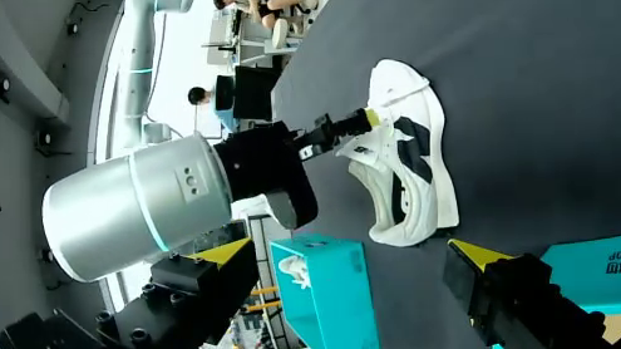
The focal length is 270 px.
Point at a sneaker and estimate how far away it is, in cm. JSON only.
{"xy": [397, 160], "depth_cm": 34.0}
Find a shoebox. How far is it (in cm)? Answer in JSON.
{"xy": [330, 313], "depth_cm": 48.8}
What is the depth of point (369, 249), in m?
0.550
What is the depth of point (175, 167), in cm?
18.2
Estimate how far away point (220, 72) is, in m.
3.278
